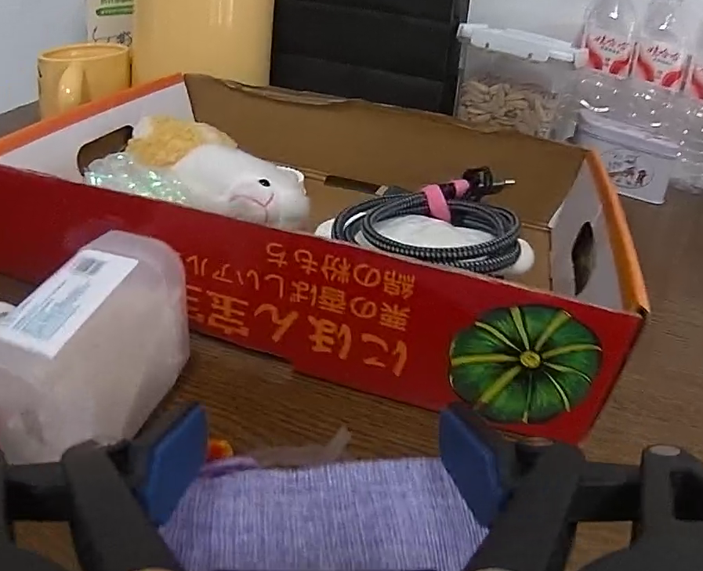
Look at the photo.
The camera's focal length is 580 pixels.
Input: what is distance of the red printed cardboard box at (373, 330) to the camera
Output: The depth is 23.3 cm.
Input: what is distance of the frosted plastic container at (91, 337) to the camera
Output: The depth is 17.1 cm.
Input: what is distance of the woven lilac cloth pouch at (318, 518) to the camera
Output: The depth is 17.0 cm.
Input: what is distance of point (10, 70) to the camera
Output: The depth is 88.6 cm.
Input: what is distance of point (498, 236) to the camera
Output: The depth is 27.5 cm.
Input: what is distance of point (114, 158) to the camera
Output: The depth is 28.4 cm.
